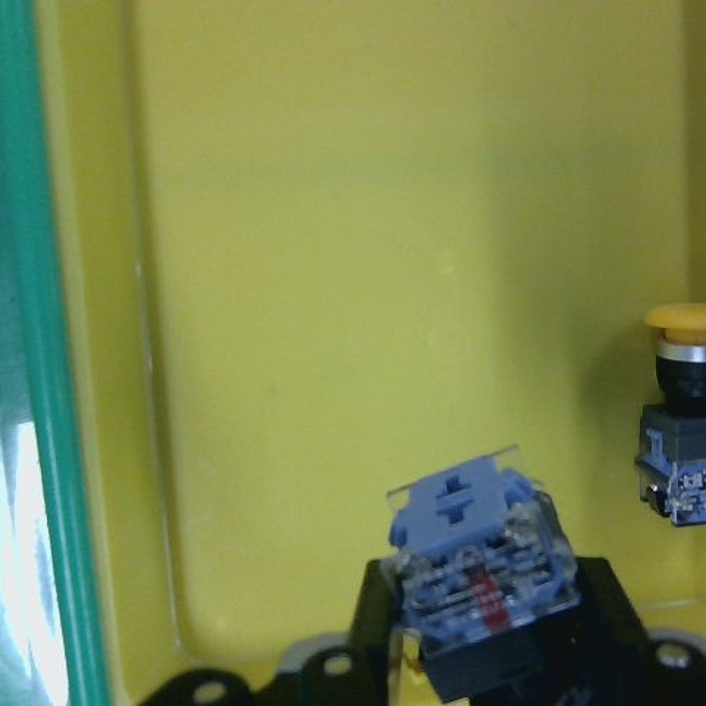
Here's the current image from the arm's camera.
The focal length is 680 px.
**Is the gripper to the left of the yellow tray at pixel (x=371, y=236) in the image?**
No.

**tcp to the smooth yellow-capped button along the approach axis, how far**
About 8.6 cm.

**How far do the fingertips need to slide left or right to match up with the smooth yellow-capped button?**
7.7 cm right.

**Please tell me how far I should go up or down in the gripper frame to center on the yellow tray.**
9.0 cm up.

**how much up/down does the arm need to go, in the gripper's own frame, to face the smooth yellow-capped button straight on**
5.9 cm up.

